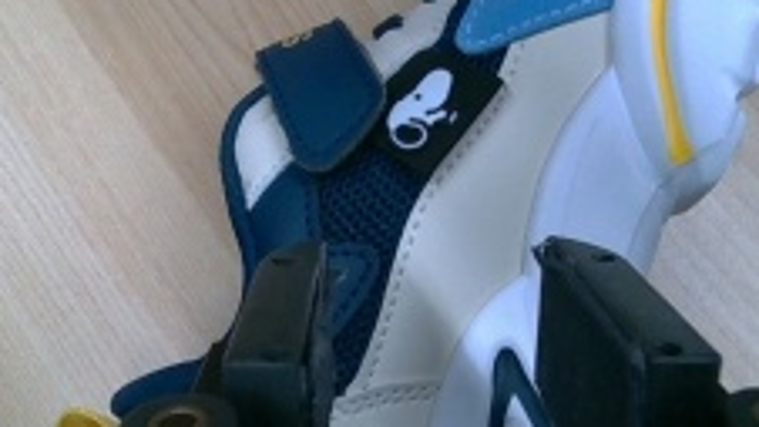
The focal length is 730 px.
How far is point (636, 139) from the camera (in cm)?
12.9
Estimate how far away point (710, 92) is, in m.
0.124
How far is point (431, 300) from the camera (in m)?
0.132
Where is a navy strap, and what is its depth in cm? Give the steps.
Location: (324, 95)
Edges: (279, 117), (375, 75)
Size in the image = √((375 − 279)² + (117 − 75)²) = 105 px
Actual size ≈ 2.0 cm
Depth = focal length × actual size ÷ size in the image = 730 × 2.0 ÷ 105 = 13.9 cm
